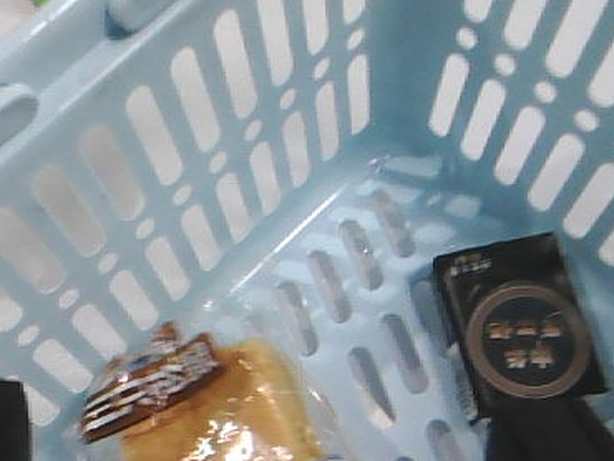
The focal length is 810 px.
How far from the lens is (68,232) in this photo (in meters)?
0.274

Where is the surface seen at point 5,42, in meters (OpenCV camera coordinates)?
(-0.083, -0.052, 0.224)

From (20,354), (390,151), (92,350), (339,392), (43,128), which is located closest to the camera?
(43,128)

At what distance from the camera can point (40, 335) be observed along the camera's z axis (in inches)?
11.75

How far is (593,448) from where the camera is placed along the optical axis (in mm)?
97

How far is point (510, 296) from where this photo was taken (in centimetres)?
34.8

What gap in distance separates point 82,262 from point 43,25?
9.3cm

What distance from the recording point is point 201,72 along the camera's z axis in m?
0.273

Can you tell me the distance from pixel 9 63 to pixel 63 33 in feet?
0.059

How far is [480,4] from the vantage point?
31.1cm

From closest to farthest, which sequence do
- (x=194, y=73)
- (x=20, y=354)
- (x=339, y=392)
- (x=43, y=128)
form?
(x=43, y=128) < (x=194, y=73) < (x=20, y=354) < (x=339, y=392)

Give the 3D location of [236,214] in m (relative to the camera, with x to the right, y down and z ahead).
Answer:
(-0.031, -0.007, 0.352)

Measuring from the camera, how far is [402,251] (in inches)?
15.27

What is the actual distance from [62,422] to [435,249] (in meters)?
0.187

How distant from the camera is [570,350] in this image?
0.335 metres

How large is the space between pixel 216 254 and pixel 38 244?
0.107m

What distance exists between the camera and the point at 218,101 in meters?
0.290

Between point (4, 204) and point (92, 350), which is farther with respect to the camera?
point (92, 350)

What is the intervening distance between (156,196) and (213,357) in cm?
6.5

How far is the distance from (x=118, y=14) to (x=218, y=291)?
0.559 ft

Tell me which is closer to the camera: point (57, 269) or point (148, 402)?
point (57, 269)

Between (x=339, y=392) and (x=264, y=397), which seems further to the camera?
(x=339, y=392)

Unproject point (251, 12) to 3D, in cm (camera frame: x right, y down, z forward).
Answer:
(-1.9, -7.2, 27.3)
